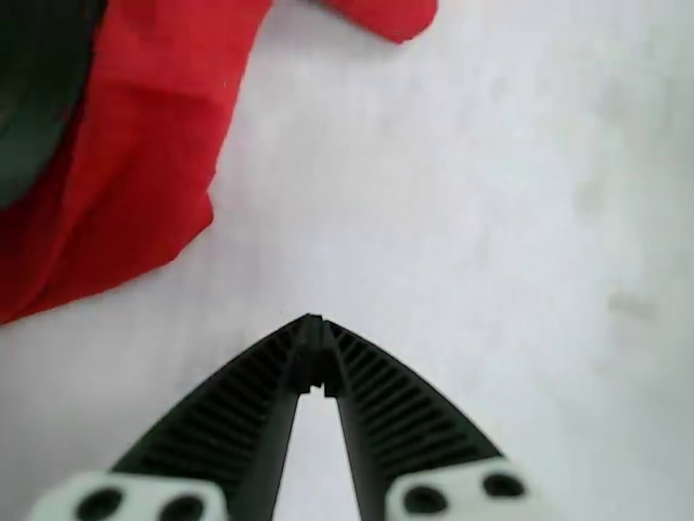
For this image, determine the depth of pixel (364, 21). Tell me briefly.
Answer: Around 5.6 inches.
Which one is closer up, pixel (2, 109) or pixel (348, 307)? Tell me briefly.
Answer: Pixel (2, 109), I think.
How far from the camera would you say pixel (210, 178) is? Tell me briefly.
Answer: 5.2 inches or so.
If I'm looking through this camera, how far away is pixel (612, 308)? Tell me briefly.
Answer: Its depth is about 5.9 inches.
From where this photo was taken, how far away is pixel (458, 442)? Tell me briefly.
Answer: Roughly 3.4 inches from the viewpoint.
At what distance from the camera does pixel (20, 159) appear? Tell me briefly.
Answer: About 4.6 inches from the camera.
